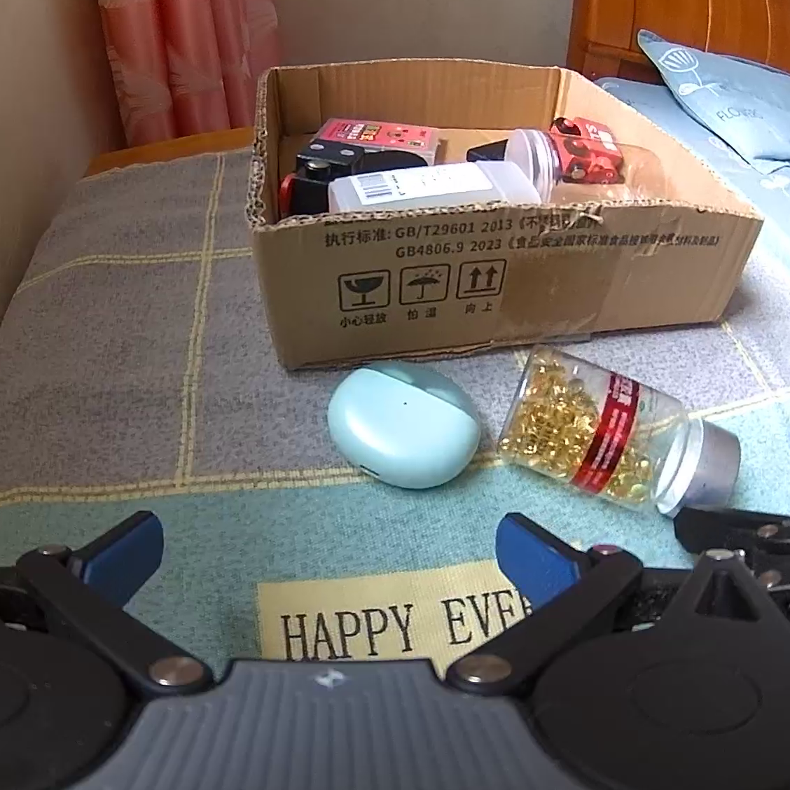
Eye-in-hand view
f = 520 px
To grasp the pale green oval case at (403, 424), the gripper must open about 5.9 cm.
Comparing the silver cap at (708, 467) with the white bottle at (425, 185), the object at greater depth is the white bottle.
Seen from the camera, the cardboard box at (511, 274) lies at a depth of 20.0 cm.
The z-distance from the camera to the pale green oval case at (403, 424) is 18.8 cm.
